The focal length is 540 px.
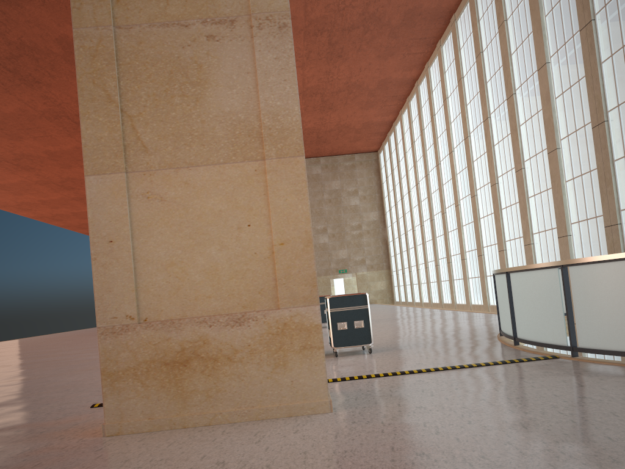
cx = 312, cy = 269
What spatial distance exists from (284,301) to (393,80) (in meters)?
37.6

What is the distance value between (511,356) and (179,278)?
685cm

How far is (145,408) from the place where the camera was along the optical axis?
7.24 m

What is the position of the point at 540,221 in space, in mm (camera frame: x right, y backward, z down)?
(10082, -23887, -2146)

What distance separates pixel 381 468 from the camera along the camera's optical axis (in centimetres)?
481

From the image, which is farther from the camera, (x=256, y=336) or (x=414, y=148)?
(x=414, y=148)

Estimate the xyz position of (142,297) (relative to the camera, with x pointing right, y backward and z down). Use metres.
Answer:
(-2.31, -7.34, 0.37)

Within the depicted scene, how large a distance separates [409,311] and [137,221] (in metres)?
27.8

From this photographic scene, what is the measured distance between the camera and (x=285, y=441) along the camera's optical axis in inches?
237

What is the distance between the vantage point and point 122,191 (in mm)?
7377

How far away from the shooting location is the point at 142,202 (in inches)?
291

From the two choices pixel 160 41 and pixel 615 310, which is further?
pixel 615 310

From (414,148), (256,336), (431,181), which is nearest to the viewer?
(256,336)

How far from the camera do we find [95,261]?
7318mm

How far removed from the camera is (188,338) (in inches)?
287

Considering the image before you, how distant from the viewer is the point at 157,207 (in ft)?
24.3

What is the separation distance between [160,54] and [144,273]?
3.05 meters

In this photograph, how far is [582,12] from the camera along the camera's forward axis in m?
18.8

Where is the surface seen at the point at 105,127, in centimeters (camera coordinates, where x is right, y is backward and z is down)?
(-283, -741, -196)

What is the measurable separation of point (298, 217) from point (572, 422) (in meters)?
4.12

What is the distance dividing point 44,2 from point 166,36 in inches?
958

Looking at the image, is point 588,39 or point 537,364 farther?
point 588,39

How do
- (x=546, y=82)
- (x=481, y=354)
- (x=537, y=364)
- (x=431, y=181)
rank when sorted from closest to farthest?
(x=537, y=364) < (x=481, y=354) < (x=546, y=82) < (x=431, y=181)
